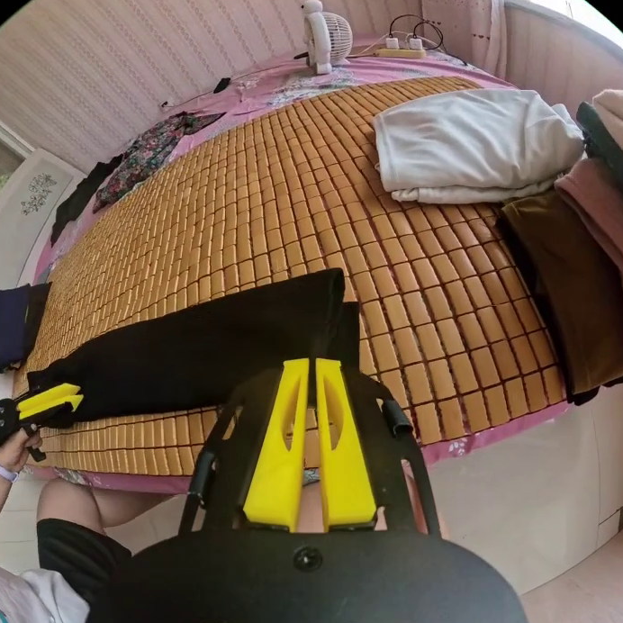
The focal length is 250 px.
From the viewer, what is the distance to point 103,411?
323mm

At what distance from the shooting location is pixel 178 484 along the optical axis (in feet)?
0.852

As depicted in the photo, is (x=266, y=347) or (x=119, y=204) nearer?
(x=266, y=347)

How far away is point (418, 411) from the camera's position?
0.216m

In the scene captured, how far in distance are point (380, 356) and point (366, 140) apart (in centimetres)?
40.5

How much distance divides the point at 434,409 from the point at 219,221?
436mm

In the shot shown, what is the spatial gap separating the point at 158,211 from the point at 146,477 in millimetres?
576

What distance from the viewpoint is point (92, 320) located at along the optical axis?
0.461 m

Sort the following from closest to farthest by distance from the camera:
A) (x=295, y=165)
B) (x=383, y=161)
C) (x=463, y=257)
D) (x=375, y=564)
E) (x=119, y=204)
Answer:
(x=375, y=564)
(x=463, y=257)
(x=383, y=161)
(x=295, y=165)
(x=119, y=204)

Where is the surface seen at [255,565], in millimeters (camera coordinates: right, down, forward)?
(-12, 50, 33)

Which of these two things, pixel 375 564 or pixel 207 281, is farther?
pixel 207 281

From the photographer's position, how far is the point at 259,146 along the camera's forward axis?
0.516 meters

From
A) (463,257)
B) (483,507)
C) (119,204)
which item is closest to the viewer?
(463,257)

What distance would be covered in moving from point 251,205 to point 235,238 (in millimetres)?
76

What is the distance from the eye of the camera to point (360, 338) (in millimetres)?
264

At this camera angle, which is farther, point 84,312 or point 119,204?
point 119,204

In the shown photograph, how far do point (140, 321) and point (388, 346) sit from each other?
0.391 metres

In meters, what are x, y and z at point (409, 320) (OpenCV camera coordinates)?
(0.105, 0.007, 0.260)

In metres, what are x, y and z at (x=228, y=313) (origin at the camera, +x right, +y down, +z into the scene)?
(-0.104, 0.001, 0.308)

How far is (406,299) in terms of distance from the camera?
26.8 cm

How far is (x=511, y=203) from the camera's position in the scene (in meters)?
0.240

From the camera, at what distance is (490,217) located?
27.9 cm

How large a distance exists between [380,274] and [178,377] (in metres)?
0.284
